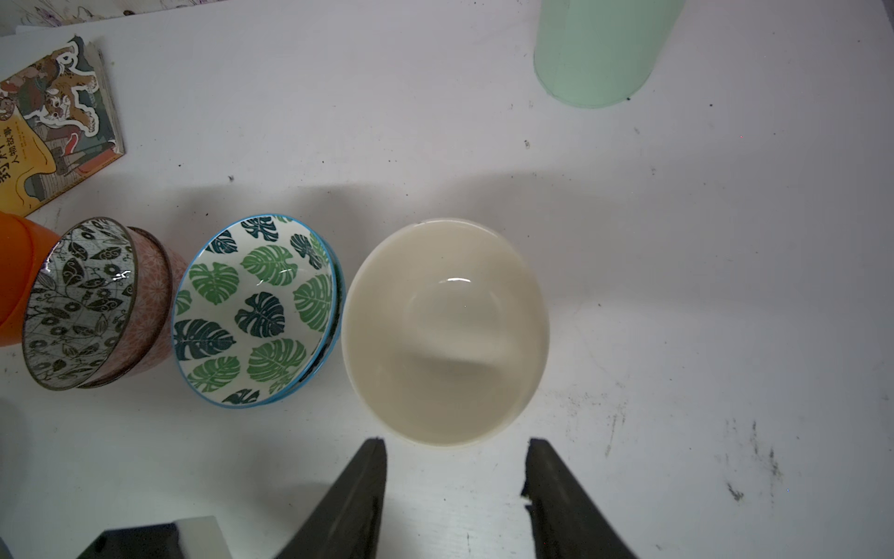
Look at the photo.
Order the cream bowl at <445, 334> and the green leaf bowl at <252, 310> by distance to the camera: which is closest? The cream bowl.
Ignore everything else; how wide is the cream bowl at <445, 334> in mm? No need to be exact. Around 111 mm.
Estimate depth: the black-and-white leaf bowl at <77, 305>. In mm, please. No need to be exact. Around 259 mm.
